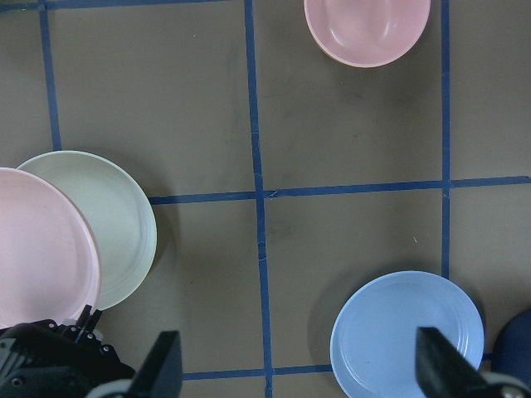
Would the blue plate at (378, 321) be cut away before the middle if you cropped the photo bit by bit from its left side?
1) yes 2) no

2

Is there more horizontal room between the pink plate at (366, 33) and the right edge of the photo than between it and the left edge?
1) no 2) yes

1

